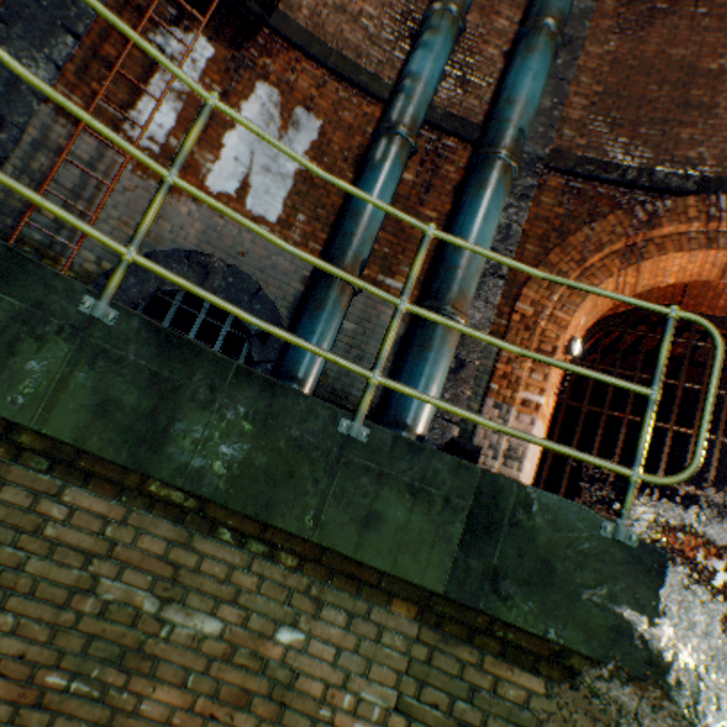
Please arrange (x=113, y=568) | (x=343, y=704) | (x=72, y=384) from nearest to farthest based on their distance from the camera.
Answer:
1. (x=72, y=384)
2. (x=113, y=568)
3. (x=343, y=704)

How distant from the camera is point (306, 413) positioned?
3029 mm

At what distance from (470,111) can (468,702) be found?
23.4 ft

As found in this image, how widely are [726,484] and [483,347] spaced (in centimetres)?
1132

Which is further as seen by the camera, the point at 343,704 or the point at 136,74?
the point at 136,74

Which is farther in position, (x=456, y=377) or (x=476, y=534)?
(x=456, y=377)

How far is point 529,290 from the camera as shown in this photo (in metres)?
7.07

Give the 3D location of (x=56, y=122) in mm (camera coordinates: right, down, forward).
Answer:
(-3143, -2463, 5530)

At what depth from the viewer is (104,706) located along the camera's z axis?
9.16ft

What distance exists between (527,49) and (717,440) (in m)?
6.09

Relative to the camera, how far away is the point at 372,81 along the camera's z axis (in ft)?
24.5

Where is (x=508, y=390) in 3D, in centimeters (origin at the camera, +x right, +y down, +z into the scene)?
(163, 30, 674)

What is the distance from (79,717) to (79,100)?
18.3 ft

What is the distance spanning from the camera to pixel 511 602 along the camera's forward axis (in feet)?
9.73

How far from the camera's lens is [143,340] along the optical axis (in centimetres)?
271

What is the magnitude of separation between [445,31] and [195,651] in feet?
24.6

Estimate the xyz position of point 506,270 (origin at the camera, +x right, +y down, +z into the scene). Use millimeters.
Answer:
(1705, -1137, 7100)

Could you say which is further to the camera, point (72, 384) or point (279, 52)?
point (279, 52)

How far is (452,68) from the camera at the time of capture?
798 cm

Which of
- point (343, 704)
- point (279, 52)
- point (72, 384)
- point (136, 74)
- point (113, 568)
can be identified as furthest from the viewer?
point (279, 52)

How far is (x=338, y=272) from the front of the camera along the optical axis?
10.4 feet

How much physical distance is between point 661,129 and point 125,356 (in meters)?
7.81

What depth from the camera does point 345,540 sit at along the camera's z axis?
117 inches
